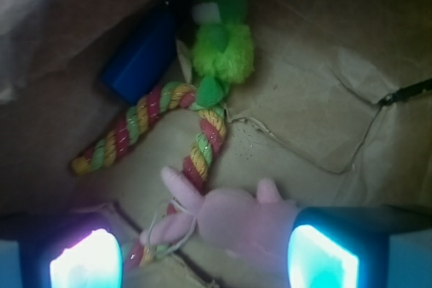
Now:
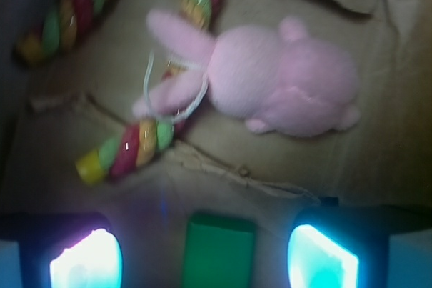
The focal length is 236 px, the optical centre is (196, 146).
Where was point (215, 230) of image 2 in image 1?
out of view
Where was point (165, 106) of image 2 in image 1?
[162, 240]
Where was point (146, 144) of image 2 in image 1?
[147, 256]
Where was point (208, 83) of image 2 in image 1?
[196, 224]
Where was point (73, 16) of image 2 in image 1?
[114, 150]
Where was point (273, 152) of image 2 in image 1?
[245, 271]
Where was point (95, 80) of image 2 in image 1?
[122, 190]
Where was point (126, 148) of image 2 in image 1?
[132, 258]
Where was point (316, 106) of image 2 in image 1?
[270, 258]
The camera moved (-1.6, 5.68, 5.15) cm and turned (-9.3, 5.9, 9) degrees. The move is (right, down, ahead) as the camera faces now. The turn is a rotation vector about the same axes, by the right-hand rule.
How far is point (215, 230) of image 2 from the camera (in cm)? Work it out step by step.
In image 1: out of view, so can't triangulate
Estimated depth ≈ 11.9 cm
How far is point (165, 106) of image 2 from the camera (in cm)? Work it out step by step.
In image 1: (162, 240)
Lens distortion: small
With the camera's turn undone = (162, 240) rotated by (9.3, -5.9, -9) degrees = (151, 205)
Disparity in y = 205 − 106 = 99 px
Pixels from centre = 205 − 146 = 59 px
Depth = (focal length × move down − pixels from centre × move ahead) / disparity = (236 × 5.68 − 59 × 5.15) / 99 = (1340.48 − 303.85) / 99 = 1036.63 / 99 = 10.5 cm
